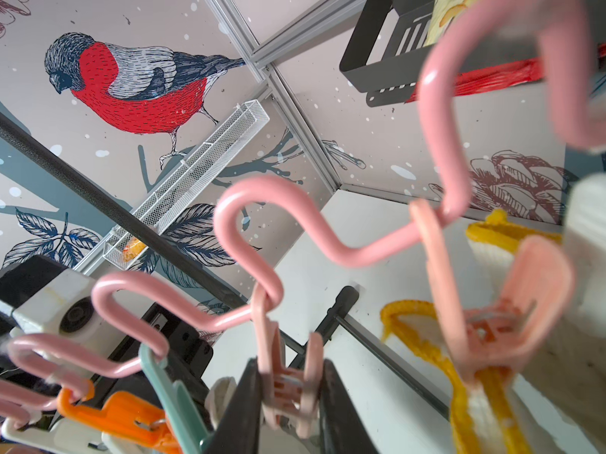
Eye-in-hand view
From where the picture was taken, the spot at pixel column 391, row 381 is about 42.5 centimetres away.
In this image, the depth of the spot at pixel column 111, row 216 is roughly 26.4 centimetres.
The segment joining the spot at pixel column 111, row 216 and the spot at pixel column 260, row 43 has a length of 53.8 centimetres.
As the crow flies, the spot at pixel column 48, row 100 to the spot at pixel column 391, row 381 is 78.6 centimetres.
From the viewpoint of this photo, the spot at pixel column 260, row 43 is 60.6 centimetres away.
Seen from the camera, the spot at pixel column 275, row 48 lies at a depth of 54.0 centimetres.
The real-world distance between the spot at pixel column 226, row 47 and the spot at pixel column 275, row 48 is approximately 15.4 centimetres.
